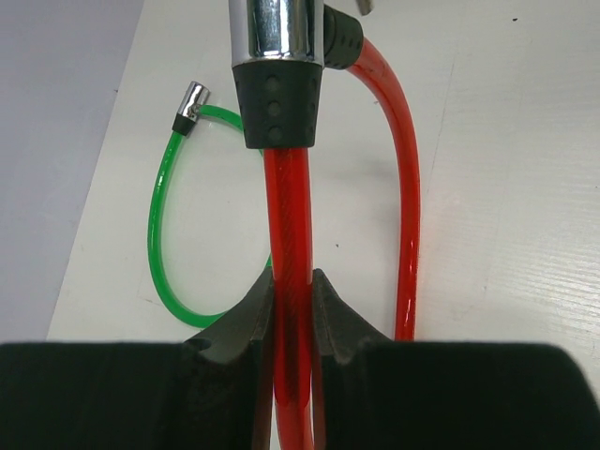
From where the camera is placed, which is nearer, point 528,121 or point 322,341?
point 322,341

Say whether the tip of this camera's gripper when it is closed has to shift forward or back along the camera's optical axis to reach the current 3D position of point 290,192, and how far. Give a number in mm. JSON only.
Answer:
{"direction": "back", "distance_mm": 48}

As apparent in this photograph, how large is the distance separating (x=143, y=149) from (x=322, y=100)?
252 mm

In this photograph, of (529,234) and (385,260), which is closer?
(529,234)

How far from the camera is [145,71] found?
48.7 centimetres

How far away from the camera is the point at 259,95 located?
9.0 cm

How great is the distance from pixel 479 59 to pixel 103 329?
461 millimetres

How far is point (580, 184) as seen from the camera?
21.1 centimetres

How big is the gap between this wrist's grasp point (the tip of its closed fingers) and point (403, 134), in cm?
10.2

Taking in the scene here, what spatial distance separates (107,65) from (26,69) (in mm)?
100

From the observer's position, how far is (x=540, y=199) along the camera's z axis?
0.723 feet

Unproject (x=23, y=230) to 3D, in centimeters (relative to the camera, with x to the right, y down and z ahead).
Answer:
(-34.5, 0.0, 44.5)

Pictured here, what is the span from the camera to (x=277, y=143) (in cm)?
9.4

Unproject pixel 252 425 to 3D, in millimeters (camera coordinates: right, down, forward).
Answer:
(-9, 36, 67)

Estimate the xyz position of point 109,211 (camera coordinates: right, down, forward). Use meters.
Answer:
(-0.248, -0.024, 0.464)

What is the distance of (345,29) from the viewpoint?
11.3cm

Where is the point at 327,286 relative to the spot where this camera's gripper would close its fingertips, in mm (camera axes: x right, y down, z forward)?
(12, 0, -30)

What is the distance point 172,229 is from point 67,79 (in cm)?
26.1

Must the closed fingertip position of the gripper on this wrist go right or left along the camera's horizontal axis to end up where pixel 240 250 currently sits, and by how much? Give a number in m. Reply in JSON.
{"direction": "left", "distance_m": 0.054}

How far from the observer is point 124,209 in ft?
1.470

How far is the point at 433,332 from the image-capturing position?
0.778 feet

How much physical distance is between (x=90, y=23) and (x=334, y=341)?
1.885 feet

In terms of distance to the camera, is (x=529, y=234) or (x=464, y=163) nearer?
(x=529, y=234)

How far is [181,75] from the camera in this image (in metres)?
0.443

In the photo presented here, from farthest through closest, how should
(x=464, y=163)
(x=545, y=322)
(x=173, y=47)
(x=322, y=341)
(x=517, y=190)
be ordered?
1. (x=173, y=47)
2. (x=464, y=163)
3. (x=517, y=190)
4. (x=545, y=322)
5. (x=322, y=341)

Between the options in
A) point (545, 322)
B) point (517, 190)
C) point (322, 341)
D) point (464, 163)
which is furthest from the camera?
point (464, 163)

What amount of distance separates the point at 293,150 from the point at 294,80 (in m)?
0.018
